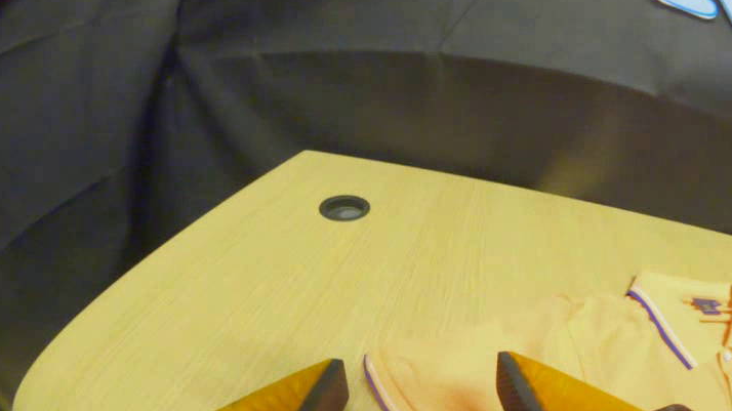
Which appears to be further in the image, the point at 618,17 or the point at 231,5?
the point at 231,5

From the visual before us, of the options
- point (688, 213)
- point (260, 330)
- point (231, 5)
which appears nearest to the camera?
point (260, 330)

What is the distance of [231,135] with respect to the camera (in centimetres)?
58.5

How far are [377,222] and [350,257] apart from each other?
0.07m

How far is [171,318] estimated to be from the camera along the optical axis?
0.23 m

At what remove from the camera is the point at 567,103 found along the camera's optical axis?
0.34m

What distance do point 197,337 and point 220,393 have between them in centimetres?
5.9

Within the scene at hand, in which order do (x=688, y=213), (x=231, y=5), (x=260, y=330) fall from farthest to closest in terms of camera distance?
(x=231, y=5)
(x=688, y=213)
(x=260, y=330)

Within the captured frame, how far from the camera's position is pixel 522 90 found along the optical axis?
1.188ft

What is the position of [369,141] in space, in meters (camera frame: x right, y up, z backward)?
(0.004, 0.110, -0.490)

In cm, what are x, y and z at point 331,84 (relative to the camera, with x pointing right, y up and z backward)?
(-5.8, 20.8, -46.7)

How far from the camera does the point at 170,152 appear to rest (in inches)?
26.56

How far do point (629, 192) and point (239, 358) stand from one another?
516 mm

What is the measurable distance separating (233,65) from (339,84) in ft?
0.74

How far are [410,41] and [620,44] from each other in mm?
283

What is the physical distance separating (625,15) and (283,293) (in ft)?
1.75

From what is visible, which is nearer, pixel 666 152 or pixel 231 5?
pixel 666 152

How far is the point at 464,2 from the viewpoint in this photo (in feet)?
1.10

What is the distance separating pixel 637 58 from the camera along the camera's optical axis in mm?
269

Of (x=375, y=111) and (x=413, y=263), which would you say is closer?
(x=413, y=263)

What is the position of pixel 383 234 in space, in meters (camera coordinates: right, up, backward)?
(0.018, -0.033, -0.329)

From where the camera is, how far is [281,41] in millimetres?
459

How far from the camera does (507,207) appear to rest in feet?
1.22
